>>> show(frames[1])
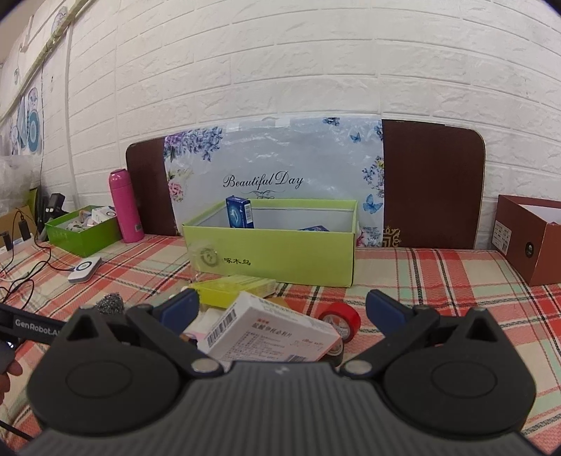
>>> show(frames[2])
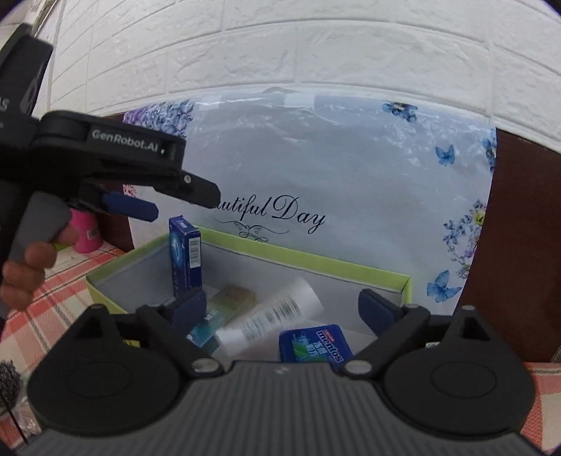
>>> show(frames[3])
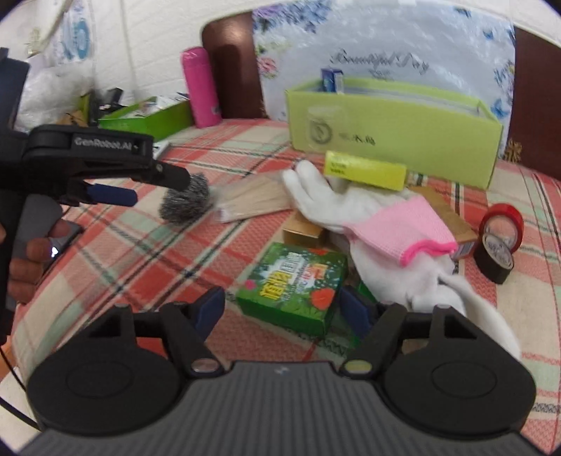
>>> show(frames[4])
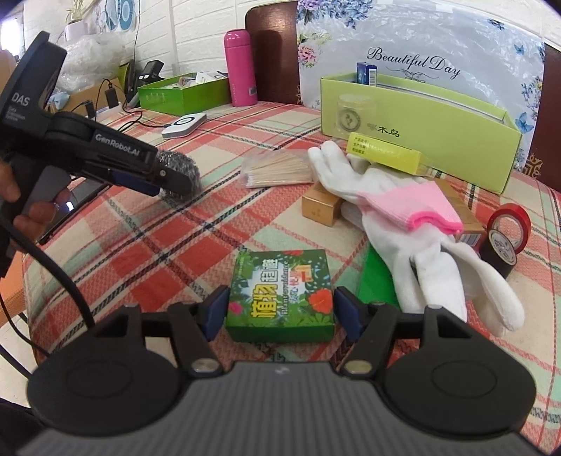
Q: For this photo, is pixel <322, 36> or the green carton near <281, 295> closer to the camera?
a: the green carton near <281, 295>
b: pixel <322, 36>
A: a
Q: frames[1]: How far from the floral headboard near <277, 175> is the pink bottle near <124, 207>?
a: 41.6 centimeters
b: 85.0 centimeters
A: a
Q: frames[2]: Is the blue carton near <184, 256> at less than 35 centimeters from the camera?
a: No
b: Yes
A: b
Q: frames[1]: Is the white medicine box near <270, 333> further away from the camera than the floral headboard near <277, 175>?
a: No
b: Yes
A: a
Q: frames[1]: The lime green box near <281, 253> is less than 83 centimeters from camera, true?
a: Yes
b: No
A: a
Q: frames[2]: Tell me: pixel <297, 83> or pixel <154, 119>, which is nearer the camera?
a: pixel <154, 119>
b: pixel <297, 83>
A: b
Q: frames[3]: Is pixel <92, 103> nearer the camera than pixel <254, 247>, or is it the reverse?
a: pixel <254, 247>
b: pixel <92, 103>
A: a
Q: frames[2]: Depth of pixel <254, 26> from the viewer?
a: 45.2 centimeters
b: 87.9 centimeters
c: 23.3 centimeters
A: c
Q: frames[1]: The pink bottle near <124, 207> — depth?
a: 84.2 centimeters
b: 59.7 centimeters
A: b
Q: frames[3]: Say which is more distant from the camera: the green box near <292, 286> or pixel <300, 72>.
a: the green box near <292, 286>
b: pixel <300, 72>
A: b
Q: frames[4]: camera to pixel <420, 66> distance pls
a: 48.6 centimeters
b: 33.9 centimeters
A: b
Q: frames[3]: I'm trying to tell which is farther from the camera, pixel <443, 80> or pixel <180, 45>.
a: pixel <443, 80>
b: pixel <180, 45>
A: b
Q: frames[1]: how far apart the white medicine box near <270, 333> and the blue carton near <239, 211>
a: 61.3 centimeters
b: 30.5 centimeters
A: b
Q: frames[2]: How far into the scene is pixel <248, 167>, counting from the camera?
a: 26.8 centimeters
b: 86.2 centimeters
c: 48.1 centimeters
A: a
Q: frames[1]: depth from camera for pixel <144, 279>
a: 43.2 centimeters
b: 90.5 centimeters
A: a
